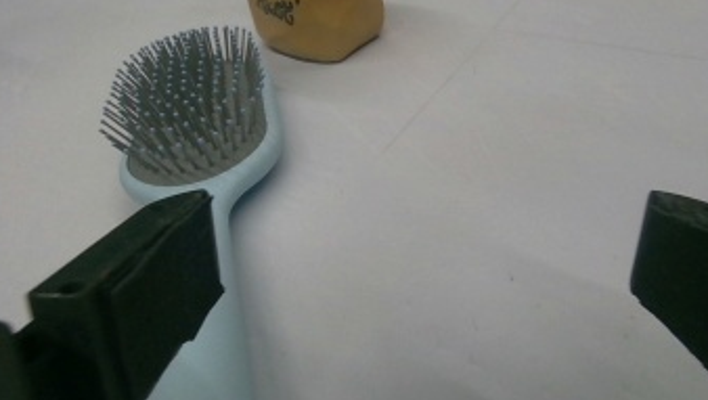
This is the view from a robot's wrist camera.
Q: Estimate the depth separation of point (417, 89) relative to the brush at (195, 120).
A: approximately 1.8 inches
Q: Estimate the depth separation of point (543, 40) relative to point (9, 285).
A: approximately 3.0 inches
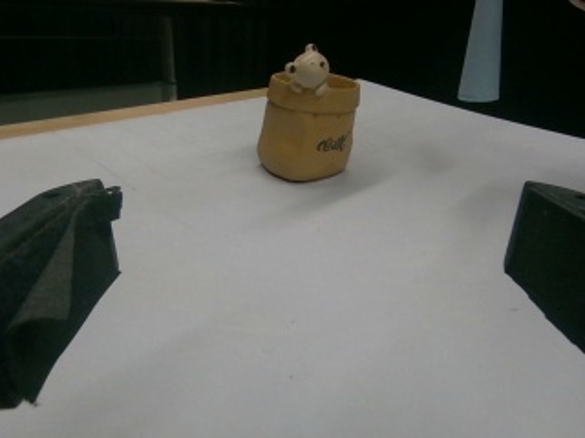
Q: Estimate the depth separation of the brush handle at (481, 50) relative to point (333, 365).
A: approximately 4.6 inches
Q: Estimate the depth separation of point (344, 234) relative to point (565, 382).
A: approximately 3.7 inches
